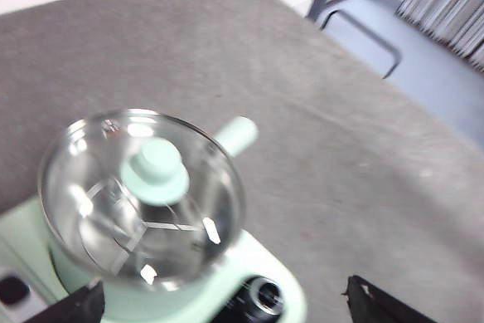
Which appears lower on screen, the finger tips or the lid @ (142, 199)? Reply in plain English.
In the shot, the finger tips appear lower than the lid @ (142, 199).
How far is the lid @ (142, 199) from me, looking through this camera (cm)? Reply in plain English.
Relative to the camera, the lid @ (142, 199) sits at a depth of 26.9 centimetres.
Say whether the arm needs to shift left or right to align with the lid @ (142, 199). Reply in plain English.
In the photo, the lid @ (142, 199) is found to the left of the gripper.
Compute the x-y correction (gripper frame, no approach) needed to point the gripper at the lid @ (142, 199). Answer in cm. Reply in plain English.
To center the lid @ (142, 199) on the tool axis, the gripper moves 6.2 centimetres to the left and 2.4 centimetres down.
